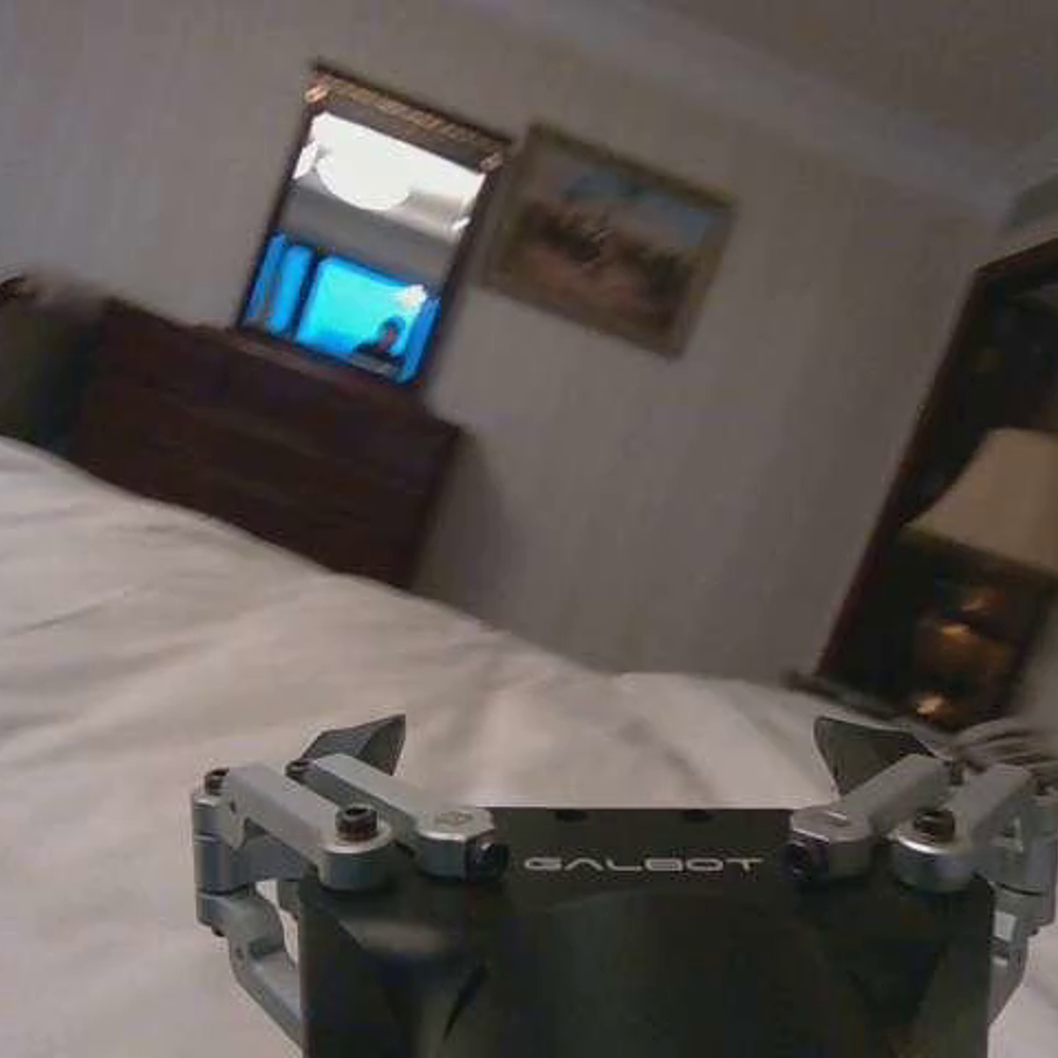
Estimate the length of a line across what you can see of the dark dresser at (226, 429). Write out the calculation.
True size ≈ 109.9 cm
Opposite edges: (92, 385), (435, 499)
Size in pixels = √((435 - 92)² + (499 - 385)²) = 361 px
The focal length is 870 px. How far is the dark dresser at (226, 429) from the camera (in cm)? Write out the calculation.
Distance = focal length · true size / size in pixels = 870 · 109.9 / 361 = 264.9 cm
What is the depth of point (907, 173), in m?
3.181
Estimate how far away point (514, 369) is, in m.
3.167
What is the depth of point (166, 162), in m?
3.003
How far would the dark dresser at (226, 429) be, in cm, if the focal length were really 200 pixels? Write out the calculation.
Distance = focal length · true size / size in pixels = 200 · 109.9 / 361 = 60.9 cm
